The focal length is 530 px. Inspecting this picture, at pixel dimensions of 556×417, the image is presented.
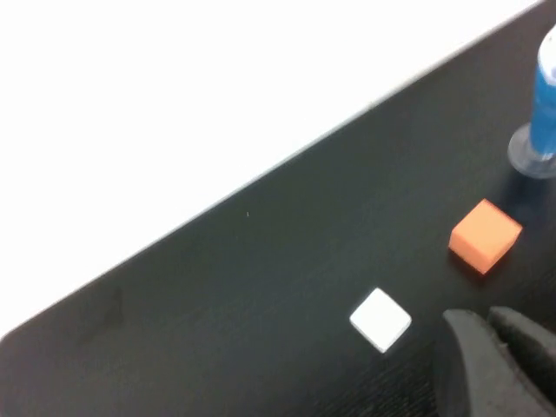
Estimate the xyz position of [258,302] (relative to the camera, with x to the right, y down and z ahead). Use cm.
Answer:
(-2.0, 8.3, 49.0)

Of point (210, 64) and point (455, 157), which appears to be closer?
point (210, 64)

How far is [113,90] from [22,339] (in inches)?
11.46

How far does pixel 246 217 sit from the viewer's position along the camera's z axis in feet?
1.754

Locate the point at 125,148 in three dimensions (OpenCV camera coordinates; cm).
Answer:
(-12.7, -5.3, 43.6)

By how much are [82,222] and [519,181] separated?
39.7 cm

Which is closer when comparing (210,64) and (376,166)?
(210,64)

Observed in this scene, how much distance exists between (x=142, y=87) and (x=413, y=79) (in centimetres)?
30.1

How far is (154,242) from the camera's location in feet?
1.790

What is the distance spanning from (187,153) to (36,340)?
0.242m

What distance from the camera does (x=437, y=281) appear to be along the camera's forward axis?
0.461 meters

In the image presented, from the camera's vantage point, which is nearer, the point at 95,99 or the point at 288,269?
the point at 95,99

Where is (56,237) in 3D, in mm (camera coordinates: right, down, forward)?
(-199, 21, 473)

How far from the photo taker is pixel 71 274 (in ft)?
1.720

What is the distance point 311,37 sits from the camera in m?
0.455

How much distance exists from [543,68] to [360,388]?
280 mm

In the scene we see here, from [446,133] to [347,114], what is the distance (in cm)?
10.3

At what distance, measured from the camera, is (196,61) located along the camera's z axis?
16.01 inches

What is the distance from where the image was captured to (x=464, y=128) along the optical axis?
523 mm

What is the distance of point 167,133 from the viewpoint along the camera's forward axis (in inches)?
17.63

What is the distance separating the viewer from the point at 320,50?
1.554ft
